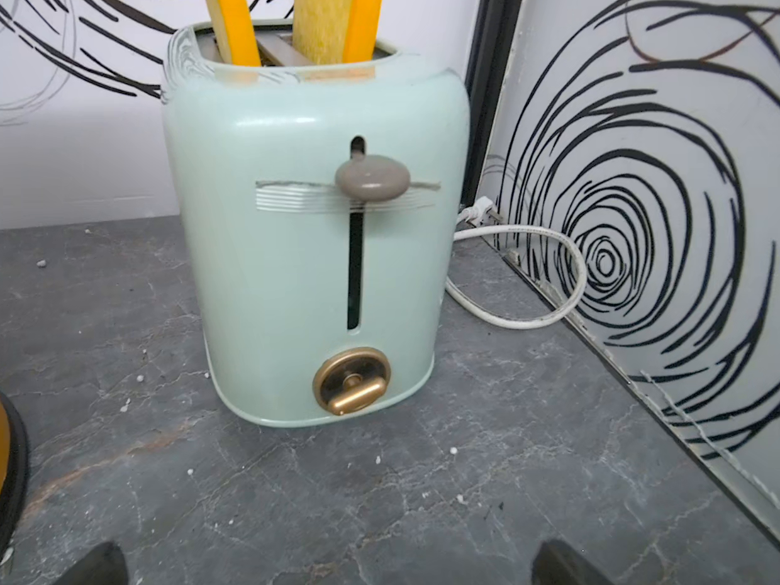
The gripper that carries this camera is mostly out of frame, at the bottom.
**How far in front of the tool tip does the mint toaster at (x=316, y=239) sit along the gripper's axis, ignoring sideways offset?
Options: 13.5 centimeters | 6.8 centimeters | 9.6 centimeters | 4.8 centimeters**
9.6 centimeters

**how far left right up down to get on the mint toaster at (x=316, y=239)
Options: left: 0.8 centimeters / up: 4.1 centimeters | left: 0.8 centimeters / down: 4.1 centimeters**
left: 0.8 centimeters / up: 4.1 centimeters

